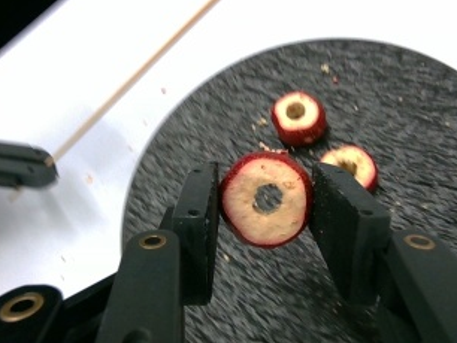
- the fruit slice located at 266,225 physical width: 0.9 inches.
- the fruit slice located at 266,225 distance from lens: 3.2 inches.
